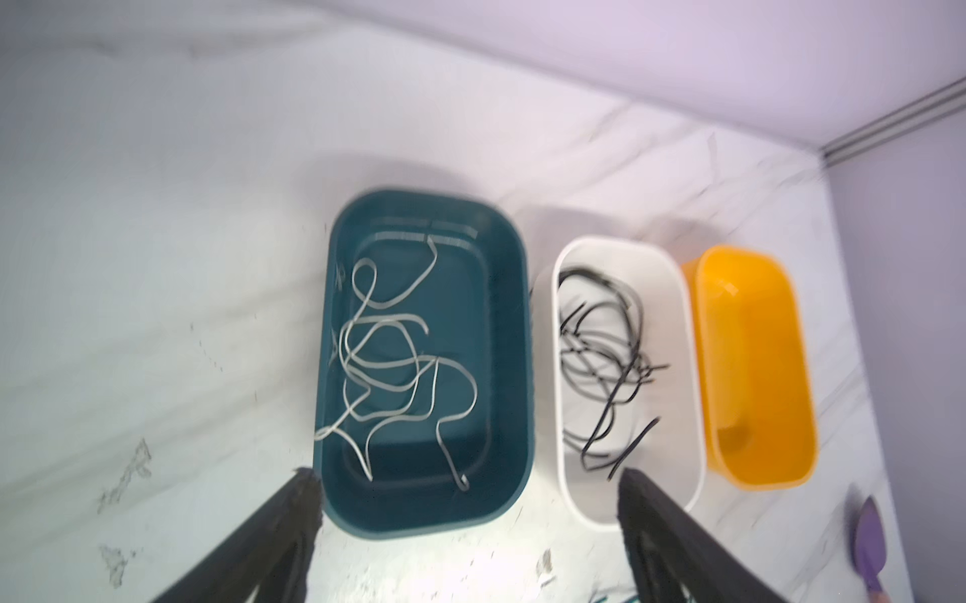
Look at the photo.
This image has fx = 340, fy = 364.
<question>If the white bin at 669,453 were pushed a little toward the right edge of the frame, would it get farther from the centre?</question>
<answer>Yes</answer>
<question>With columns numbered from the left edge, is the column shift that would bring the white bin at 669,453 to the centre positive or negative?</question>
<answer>Negative</answer>
